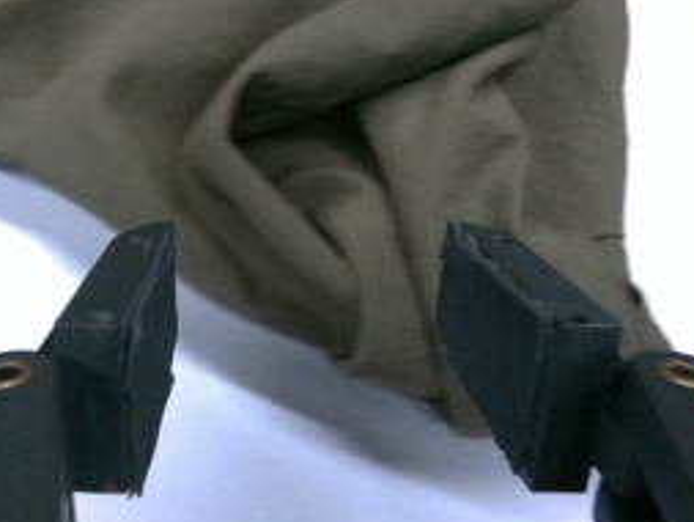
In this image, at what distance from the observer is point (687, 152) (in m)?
0.237

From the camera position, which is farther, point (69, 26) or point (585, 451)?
point (69, 26)

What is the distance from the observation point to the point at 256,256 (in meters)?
0.149

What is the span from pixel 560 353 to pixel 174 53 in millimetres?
124

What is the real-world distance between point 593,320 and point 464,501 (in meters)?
0.103

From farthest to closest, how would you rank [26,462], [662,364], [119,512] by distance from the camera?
[119,512]
[662,364]
[26,462]

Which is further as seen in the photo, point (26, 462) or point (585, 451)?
point (585, 451)

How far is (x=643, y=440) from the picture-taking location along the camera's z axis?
0.068 m

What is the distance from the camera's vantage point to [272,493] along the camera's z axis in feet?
0.495

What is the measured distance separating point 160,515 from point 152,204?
78mm

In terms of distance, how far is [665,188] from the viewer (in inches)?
8.90

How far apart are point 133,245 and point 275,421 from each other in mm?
87

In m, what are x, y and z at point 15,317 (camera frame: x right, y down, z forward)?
(-0.093, 0.016, 0.157)

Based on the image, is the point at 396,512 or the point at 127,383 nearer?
the point at 127,383

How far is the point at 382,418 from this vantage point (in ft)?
0.551

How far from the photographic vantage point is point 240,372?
0.165m

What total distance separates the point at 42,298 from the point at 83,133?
0.049 meters

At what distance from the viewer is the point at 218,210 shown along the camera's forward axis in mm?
148

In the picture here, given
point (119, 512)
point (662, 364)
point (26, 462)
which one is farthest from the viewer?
point (119, 512)

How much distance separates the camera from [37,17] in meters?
0.162

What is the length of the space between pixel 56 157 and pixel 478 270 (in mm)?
122

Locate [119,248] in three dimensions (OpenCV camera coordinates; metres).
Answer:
(-0.034, -0.002, 0.086)

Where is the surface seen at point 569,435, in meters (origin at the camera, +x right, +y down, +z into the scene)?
(0.026, 0.021, 0.077)
